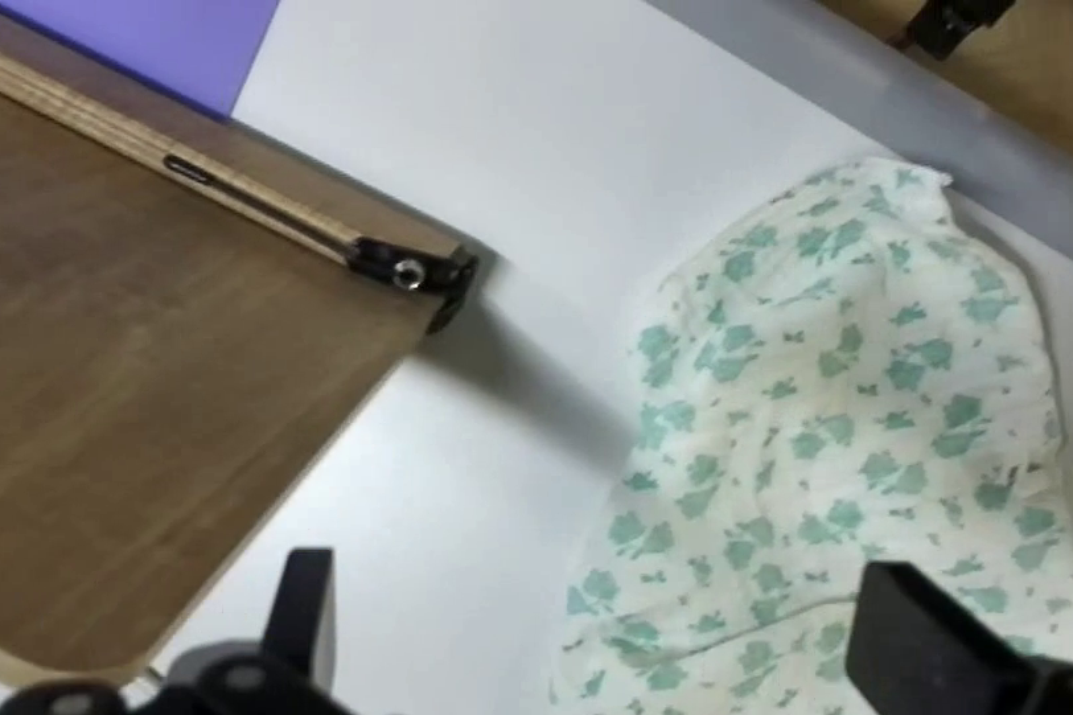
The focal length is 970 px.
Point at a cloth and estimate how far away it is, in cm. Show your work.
Position in the image: (851, 418)
Opposite edges: (604, 517), (1058, 446)
Apparent span = sqrt((1058 - 604)**2 + (517 - 446)**2) = 460 px
Physical span ~ 18.5 cm
Distance from the camera = focal length * physical span / apparent span = 970 * 18.5 / 460 = 39.0 cm
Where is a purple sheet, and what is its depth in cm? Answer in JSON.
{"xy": [181, 41], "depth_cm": 41.9}
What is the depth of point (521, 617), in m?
0.445
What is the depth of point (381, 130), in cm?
41.4
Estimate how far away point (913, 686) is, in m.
0.142
